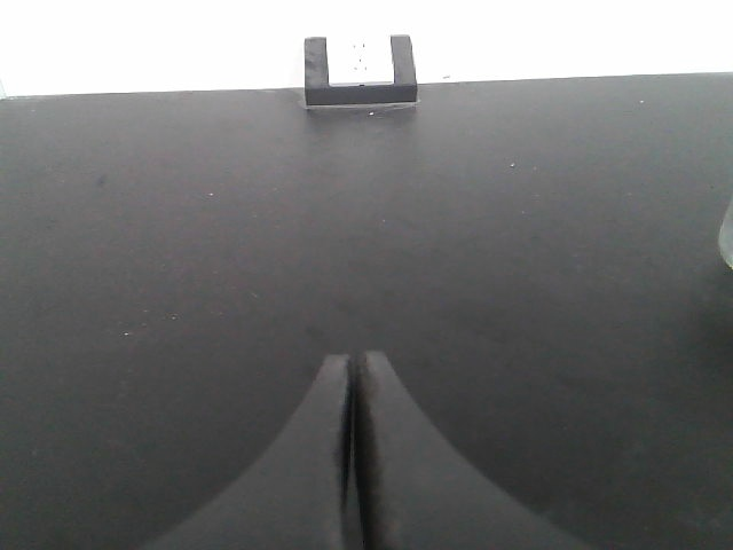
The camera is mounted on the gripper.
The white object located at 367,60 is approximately 83 millimeters in width.
